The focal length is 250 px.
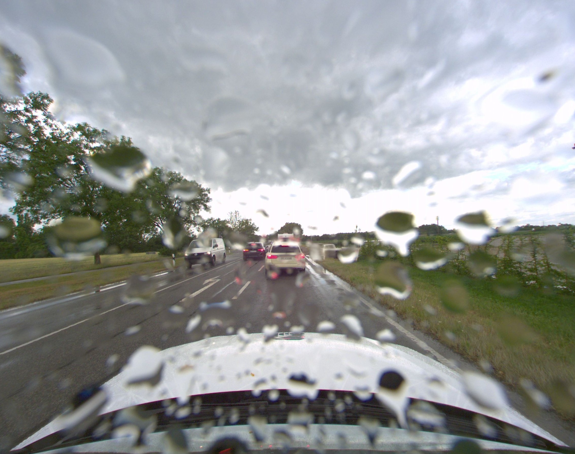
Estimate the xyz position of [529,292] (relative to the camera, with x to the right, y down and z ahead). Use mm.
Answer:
(6883, 1845, 7159)

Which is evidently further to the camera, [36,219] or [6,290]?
[36,219]

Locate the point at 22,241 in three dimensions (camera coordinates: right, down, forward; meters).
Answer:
(-77.44, 4.31, 69.86)

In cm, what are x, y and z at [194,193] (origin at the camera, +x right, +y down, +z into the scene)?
(-1468, -507, 3856)

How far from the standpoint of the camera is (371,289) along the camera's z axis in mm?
6905

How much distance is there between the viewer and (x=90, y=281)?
1213 centimetres

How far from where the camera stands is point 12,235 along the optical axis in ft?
238

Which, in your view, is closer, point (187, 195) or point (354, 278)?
point (354, 278)

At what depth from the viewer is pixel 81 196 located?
18.6m

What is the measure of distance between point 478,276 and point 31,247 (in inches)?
4031

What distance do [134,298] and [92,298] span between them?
1426 millimetres

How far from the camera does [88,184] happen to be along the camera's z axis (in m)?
18.0

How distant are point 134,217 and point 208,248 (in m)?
7.46

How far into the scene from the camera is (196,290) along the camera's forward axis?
25.5ft

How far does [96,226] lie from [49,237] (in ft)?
239

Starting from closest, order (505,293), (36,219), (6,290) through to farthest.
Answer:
(505,293), (6,290), (36,219)

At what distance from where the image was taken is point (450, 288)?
8.84 m

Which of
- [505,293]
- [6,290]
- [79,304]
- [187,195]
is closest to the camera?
[79,304]

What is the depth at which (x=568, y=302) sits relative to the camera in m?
6.08

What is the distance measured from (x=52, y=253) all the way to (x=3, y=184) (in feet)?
277

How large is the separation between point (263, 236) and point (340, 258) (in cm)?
753

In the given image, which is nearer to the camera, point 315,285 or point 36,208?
point 315,285

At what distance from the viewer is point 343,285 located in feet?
26.8
